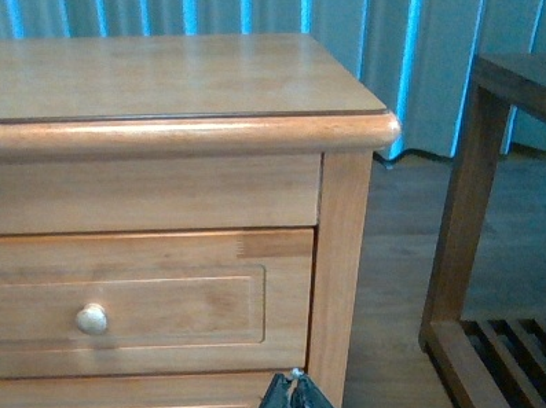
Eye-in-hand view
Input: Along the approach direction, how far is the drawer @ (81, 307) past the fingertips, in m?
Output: ~0.308 m
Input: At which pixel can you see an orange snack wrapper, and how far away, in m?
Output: orange snack wrapper not found
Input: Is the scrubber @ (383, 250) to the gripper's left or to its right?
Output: scrubber not visible
